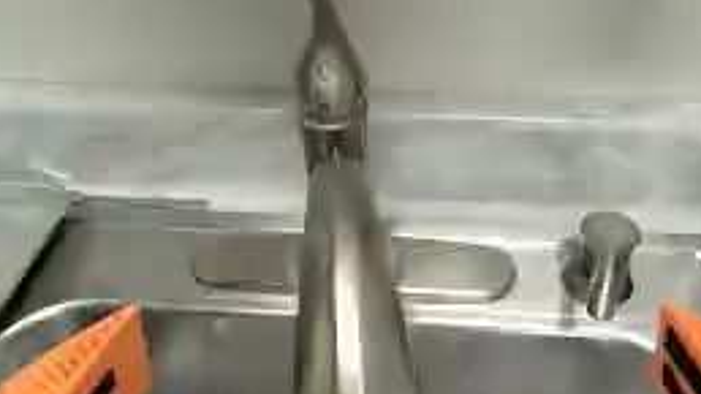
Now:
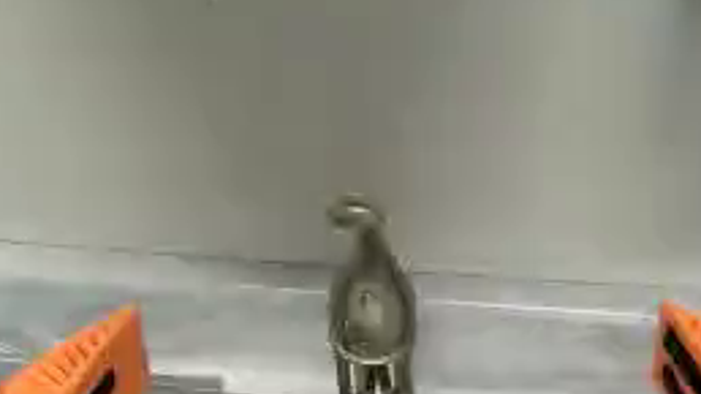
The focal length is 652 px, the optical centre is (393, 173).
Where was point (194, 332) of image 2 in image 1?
[180, 158]
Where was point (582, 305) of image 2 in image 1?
[518, 113]
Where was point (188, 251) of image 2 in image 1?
[173, 82]
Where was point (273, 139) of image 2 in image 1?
out of view
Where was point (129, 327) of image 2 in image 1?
moved
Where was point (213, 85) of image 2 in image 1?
out of view
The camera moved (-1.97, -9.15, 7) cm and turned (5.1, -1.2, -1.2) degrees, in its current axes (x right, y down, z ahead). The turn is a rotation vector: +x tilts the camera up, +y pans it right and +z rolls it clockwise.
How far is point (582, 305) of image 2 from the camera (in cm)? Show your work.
Match in image 1: (518, 113)
Lens distortion: small
Without the rotation = (518, 113) rotated by (-5.1, 1.2, 1.2) degrees = (532, 174)
Disparity in y = 174 - 305 = -131 px
Pixels from centre = 174 - 173 = 1 px
Depth = (focal length × move down - pixels from centre × move ahead) / disparity = (652 × (-9.15) - 1 × 7) / (-131) = (-5965.8 - 7) / (-131) = -5972.8 / (-131) = 45.6 cm
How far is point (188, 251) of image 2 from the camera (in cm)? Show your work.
Match in image 1: (173, 82)
Lens distortion: small
Without the rotation = (173, 82) rotated by (-5.1, 1.2, 1.2) degrees = (191, 137)
Disparity in y = 137 - 251 = -114 px
Pixels from centre = 137 - 173 = -36 px
Depth = (focal length × move down - pixels from centre × move ahead) / disparity = (652 × (-9.15) - (-36) × 7) / (-114) = (-5965.8 - (-252)) / (-114) = -5713.8 / (-114) = 50.1 cm
